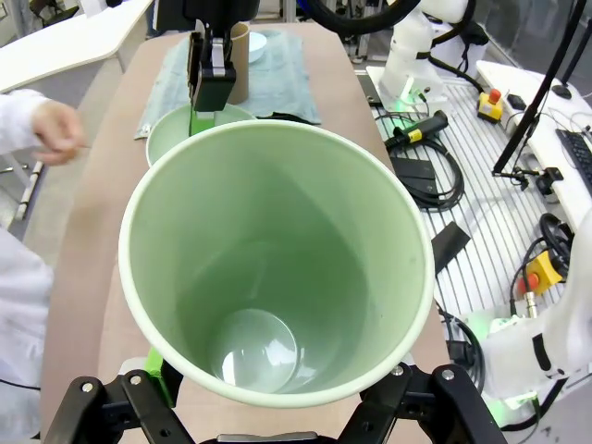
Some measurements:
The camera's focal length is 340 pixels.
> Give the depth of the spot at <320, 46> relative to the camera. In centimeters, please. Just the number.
82.2
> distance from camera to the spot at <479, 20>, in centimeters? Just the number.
276.7
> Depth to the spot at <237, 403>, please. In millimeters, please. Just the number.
371
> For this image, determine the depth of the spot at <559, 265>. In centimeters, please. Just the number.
53.7
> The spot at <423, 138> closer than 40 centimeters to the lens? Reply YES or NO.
NO.
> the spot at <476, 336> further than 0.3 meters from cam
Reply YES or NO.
YES.
